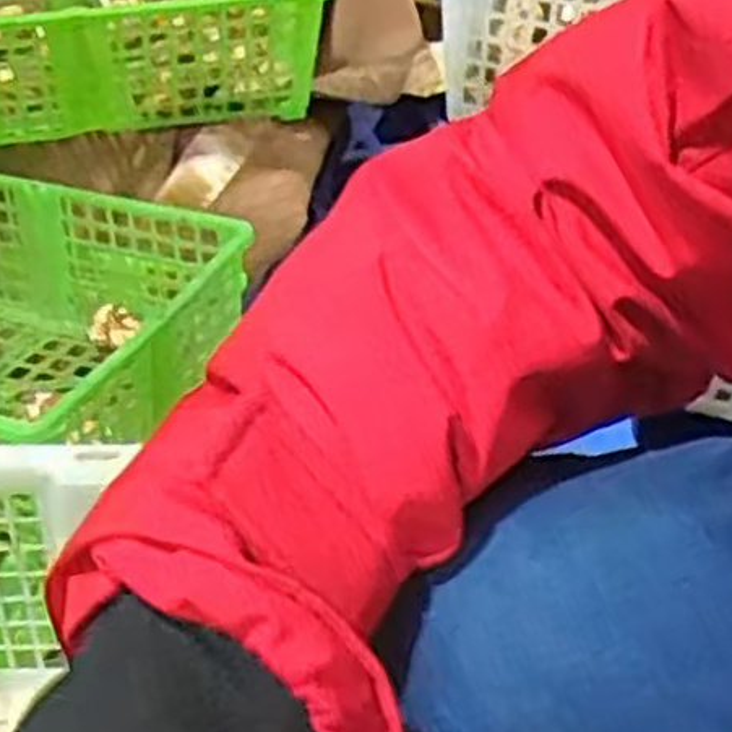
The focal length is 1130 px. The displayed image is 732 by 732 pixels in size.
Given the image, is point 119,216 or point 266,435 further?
point 119,216

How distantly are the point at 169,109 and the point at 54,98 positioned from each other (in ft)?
0.252

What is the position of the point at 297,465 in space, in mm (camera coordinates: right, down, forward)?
(-18, 26, 294)

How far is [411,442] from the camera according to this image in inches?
12.25

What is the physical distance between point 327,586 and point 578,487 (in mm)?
98

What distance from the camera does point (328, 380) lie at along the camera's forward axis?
31.7 centimetres

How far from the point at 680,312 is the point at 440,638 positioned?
0.384ft

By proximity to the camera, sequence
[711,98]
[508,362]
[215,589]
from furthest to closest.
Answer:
1. [508,362]
2. [711,98]
3. [215,589]

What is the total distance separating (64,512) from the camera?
1.662 ft

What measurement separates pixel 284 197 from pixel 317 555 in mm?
559

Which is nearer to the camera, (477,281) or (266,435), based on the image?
(266,435)

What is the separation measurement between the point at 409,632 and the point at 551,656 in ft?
0.136

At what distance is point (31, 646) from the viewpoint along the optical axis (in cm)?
58.4

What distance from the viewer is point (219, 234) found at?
0.658 metres

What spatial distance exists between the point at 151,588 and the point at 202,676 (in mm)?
24

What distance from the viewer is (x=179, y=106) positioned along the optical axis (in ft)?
2.480

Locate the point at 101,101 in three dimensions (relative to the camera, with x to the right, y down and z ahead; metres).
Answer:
(-0.178, -0.178, 0.746)

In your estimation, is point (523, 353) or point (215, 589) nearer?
point (215, 589)

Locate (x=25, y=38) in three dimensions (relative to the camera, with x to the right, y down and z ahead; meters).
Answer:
(-0.217, -0.209, 0.700)

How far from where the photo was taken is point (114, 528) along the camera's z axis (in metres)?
0.279

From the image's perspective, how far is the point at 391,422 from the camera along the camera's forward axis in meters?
0.313

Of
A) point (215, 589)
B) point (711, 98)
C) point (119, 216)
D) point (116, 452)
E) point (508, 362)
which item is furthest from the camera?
point (119, 216)

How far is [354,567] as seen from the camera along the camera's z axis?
0.988ft
